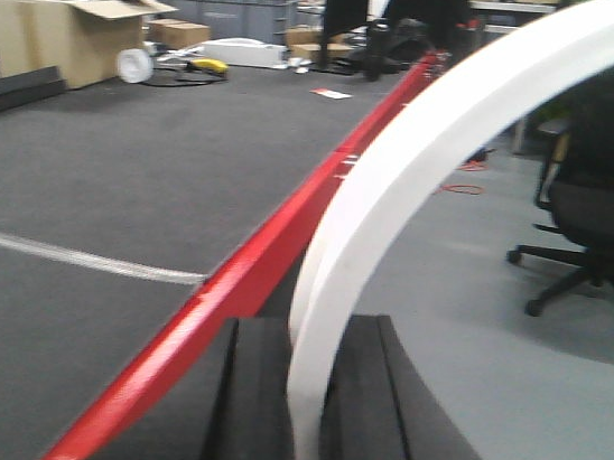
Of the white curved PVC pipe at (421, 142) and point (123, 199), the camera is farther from point (123, 199).
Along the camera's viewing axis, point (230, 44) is 295.9 centimetres out.
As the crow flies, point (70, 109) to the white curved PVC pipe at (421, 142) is 151.4 centimetres.
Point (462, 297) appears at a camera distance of 295.0 centimetres.
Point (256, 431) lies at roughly 8.5 centimetres from the camera.
